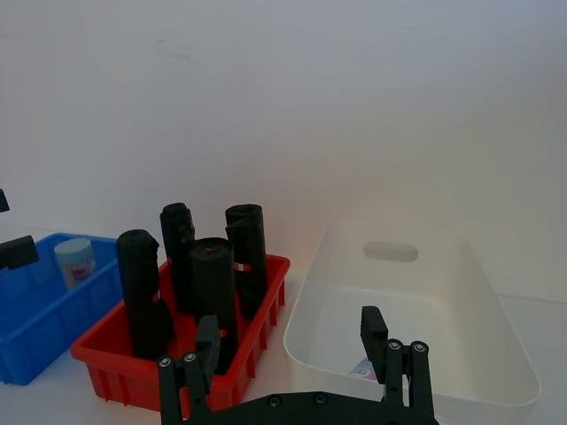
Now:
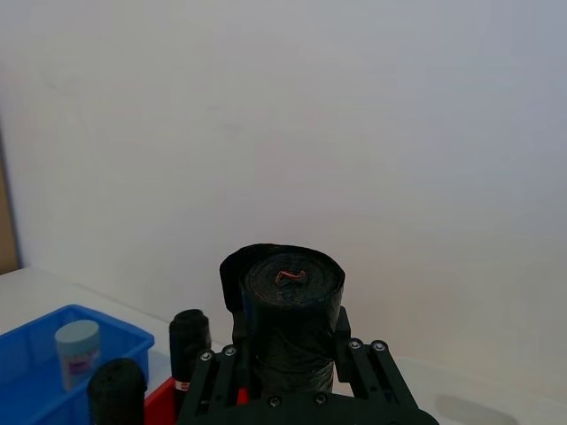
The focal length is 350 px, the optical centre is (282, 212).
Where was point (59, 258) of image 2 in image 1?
[22, 206]
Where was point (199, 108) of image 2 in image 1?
[149, 42]
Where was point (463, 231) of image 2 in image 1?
[372, 121]
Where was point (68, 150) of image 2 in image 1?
[15, 96]
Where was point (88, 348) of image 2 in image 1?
[86, 257]
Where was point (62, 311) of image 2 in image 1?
[49, 239]
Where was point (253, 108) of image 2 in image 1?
[199, 38]
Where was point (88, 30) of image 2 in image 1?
out of view
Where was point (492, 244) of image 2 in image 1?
[392, 128]
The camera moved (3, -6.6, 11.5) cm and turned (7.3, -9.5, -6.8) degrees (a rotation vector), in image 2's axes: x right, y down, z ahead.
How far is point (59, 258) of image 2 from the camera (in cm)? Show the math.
Same point in image 1: (22, 206)
Lens distortion: small
Corrected for the turn = (22, 206) rotated by (-7.3, 9.5, 6.8) degrees = (102, 225)
Disparity in x = 102 - 59 = 43 px
Pixels from centre = 102 - 282 = -180 px
Depth = (focal length × move right - pixels from centre × move ahead) / disparity = (350 × 3 - (-180) × 11.5) / 43 = (1050 - (-2070)) / 43 = 3120 / 43 = 72.6 cm
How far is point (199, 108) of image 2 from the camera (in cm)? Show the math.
Same point in image 1: (149, 42)
Lens distortion: small
Corrected for the turn = (149, 42) rotated by (-7.3, 9.5, 6.8) degrees = (233, 90)
Disparity in x = 233 - 199 = 34 px
Pixels from centre = 233 - 282 = -49 px
Depth = (focal length × move right - pixels from centre × move ahead) / disparity = (350 × 3 - (-49) × 11.5) / 34 = (1050 - (-563.5)) / 34 = 1613.5 / 34 = 47.5 cm
